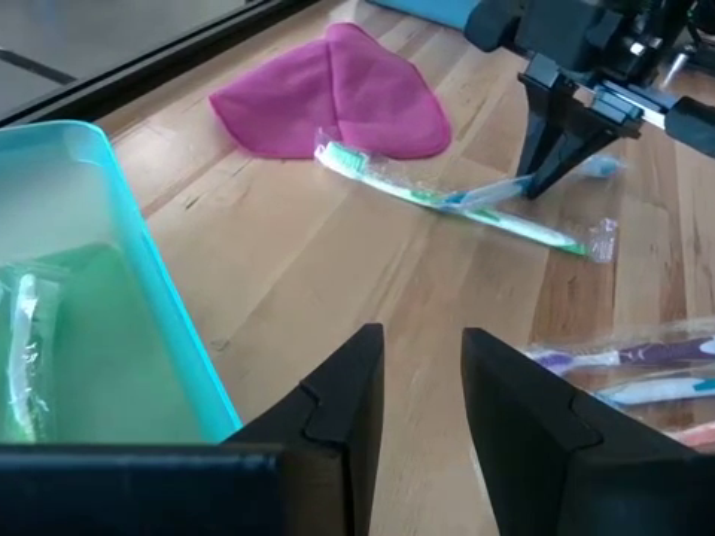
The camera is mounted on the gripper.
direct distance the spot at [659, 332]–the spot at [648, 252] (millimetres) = 76
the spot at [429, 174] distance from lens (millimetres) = 350
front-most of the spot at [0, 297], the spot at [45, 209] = spot at [0, 297]
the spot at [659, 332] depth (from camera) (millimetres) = 266
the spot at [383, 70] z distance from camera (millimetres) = 431
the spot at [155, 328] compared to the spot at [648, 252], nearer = spot at [155, 328]
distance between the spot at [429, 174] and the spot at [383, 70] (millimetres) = 138
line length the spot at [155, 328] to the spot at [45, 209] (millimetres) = 82
